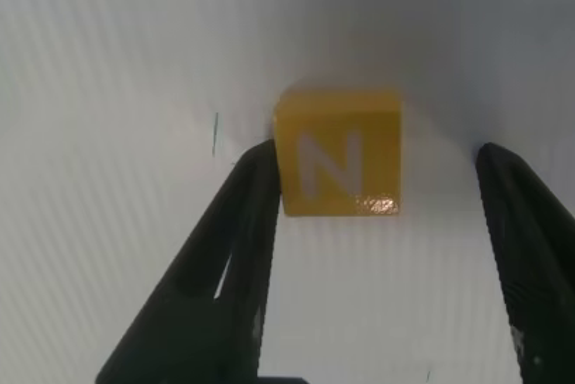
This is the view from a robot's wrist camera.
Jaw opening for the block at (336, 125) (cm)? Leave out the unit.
3.2
